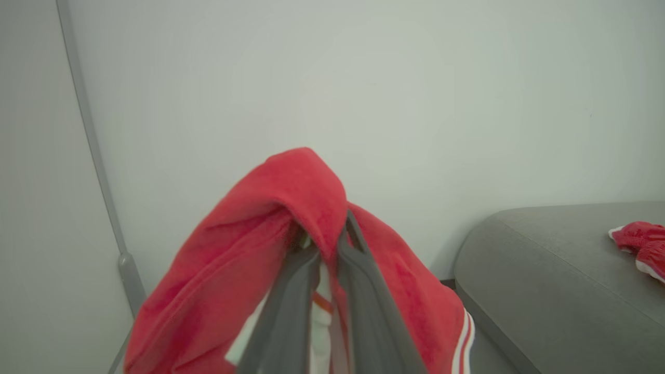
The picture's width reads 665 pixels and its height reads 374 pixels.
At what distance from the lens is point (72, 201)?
38.5 cm

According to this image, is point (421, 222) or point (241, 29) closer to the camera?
point (241, 29)

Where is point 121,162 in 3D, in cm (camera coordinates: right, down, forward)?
(-40.1, -3.4, 47.2)

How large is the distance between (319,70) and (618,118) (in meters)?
0.85

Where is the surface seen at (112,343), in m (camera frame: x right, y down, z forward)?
(-0.424, 0.315, 0.466)

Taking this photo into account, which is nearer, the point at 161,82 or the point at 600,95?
the point at 161,82

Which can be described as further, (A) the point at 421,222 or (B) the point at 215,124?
(A) the point at 421,222

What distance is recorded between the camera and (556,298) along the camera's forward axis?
0.46 m

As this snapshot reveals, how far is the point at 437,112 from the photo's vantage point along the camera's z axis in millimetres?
572

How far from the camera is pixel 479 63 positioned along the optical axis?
546 millimetres

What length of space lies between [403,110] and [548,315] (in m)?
0.49

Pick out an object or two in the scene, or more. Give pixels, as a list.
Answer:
- red cloth (291,208)

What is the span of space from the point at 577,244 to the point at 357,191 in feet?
1.49

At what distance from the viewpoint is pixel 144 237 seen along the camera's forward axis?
533 millimetres

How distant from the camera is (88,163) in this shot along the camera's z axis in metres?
0.42

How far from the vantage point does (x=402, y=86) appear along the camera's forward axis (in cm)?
53.4

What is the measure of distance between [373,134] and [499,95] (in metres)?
0.31

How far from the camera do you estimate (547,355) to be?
46.5 centimetres
